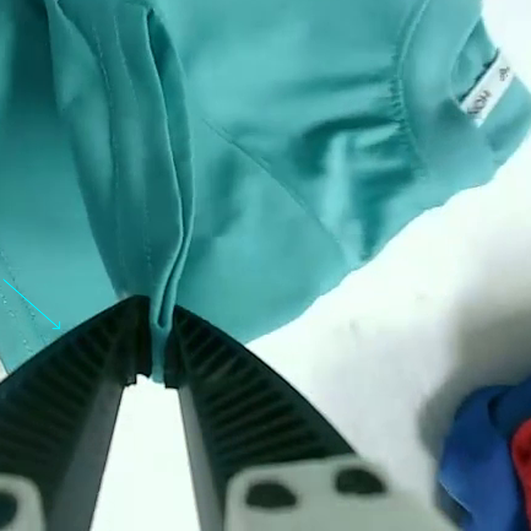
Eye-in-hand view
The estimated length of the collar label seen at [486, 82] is 2.4 cm.
